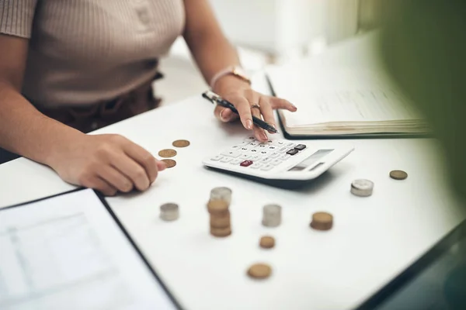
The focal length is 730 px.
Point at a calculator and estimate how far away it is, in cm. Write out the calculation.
Pixel: (276, 161)
Edge pixels: (203, 161), (347, 155)
Apparent size = sqrt((347 - 203)**2 + (161 - 155)**2) = 144 px
True size ~ 17.0 cm
Depth = focal length * true size / apparent size = 730 * 17.0 / 144 = 86.2 cm
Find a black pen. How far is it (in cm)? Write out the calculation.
Pixel: (232, 108)
Edge pixels: (203, 92), (277, 132)
Apparent size = sqrt((277 - 203)**2 + (132 - 92)**2) = 84 px
True size ~ 11.5 cm
Depth = focal length * true size / apparent size = 730 * 11.5 / 84 = 99.9 cm
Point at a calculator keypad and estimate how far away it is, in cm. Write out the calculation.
Pixel: (259, 153)
Edge pixels: (210, 158), (305, 149)
Apparent size = sqrt((305 - 210)**2 + (158 - 149)**2) = 95 px
True size ~ 11.5 cm
Depth = focal length * true size / apparent size = 730 * 11.5 / 95 = 88.4 cm
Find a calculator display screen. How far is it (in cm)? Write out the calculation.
Pixel: (311, 160)
Edge pixels: (288, 170), (332, 149)
Apparent size = sqrt((332 - 288)**2 + (170 - 149)**2) = 49 px
True size ~ 5.7 cm
Depth = focal length * true size / apparent size = 730 * 5.7 / 49 = 84.9 cm
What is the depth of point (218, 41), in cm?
126.5
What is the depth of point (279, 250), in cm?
72.8
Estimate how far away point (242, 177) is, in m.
0.850
